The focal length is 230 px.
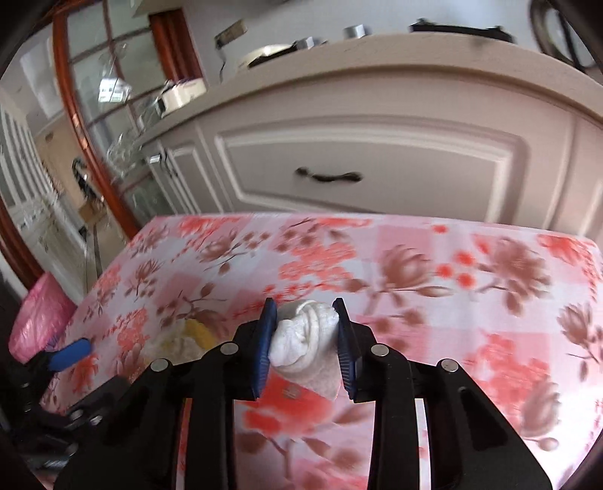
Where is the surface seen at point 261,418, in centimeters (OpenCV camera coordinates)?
(-2.7, 10.9, 12.0)

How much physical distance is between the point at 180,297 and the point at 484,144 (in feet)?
1.267

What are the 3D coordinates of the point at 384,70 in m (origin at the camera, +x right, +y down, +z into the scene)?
(0.094, -0.206, 0.197)

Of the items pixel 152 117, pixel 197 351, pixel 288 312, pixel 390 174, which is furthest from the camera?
pixel 152 117

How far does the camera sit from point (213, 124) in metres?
0.454

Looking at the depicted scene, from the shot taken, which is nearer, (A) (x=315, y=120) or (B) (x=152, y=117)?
(A) (x=315, y=120)

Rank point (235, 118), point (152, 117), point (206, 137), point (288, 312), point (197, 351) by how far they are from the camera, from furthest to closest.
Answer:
point (152, 117) > point (206, 137) > point (235, 118) > point (197, 351) > point (288, 312)

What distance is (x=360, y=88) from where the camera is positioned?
235mm

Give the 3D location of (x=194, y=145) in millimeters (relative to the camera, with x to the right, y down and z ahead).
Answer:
(-315, -299, 571)

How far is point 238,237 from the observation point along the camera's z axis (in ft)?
0.919

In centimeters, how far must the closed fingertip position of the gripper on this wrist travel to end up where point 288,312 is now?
2.3

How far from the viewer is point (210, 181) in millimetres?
648

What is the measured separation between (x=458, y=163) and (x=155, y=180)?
1.513m

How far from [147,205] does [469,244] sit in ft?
5.092

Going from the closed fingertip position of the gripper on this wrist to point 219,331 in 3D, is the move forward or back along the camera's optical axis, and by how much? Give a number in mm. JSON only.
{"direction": "forward", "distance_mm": 51}

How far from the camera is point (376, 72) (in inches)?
8.09

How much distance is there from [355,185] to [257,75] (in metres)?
0.236

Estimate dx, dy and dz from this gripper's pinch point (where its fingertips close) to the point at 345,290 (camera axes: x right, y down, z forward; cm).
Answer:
(3.3, -0.3, 5.5)

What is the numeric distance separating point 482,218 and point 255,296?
0.300 metres

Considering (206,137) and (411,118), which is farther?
(206,137)

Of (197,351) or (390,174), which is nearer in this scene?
(197,351)

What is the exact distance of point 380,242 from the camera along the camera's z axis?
216 millimetres

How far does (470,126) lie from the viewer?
18.5cm

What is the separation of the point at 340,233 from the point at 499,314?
173 mm

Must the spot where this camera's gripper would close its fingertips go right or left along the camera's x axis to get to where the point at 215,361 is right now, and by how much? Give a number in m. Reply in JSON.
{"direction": "left", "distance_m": 0.030}

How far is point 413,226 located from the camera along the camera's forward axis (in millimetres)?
220

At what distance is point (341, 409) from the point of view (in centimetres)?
11.6
